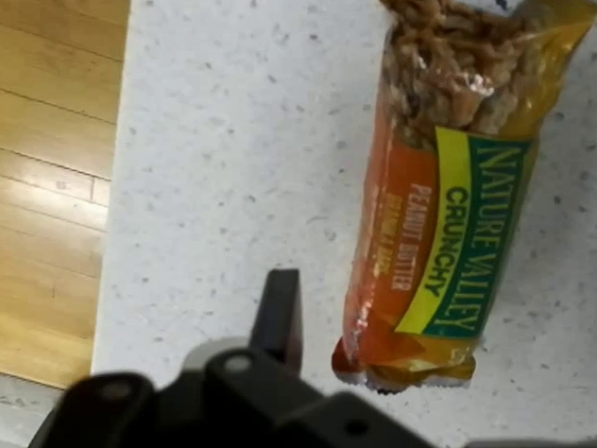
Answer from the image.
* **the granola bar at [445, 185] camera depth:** 0.167 meters
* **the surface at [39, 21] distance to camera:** 1.175 meters
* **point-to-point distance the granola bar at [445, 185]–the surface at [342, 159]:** 0.041 meters
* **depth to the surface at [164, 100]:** 0.199 meters
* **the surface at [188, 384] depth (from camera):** 0.121 meters
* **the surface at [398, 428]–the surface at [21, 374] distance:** 1.717 meters
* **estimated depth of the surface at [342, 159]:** 0.200 meters
